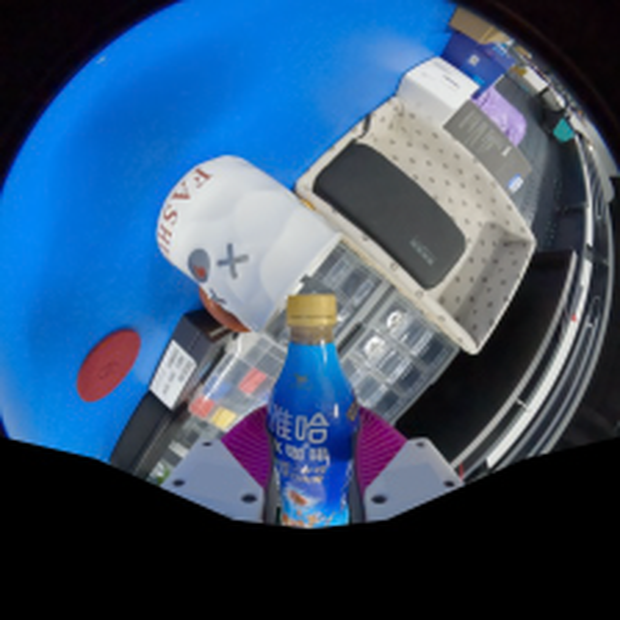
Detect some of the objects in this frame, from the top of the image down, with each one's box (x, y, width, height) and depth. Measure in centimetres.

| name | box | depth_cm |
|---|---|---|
| white cylindrical container | [158, 155, 182, 177] | 10.5 |
| black box | [149, 310, 83, 100] | 25.5 |
| black box | [111, 393, 80, 86] | 25.8 |

